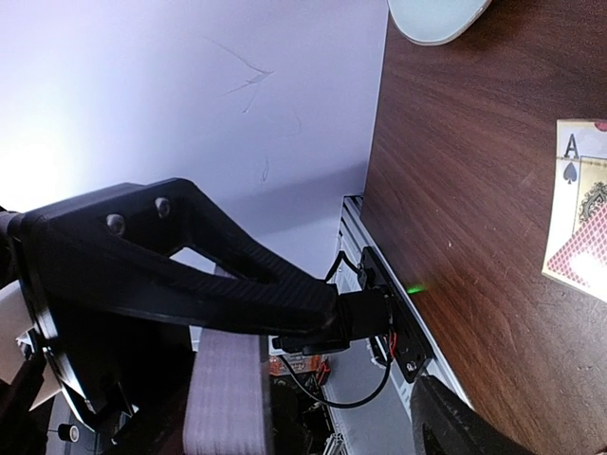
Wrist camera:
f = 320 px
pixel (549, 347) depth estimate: 6.5 in.
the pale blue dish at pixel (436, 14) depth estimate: 8.9 in.
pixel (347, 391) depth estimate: 24.0 in.
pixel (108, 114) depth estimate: 15.3 in.
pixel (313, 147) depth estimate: 19.2 in.
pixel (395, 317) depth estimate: 14.9 in.
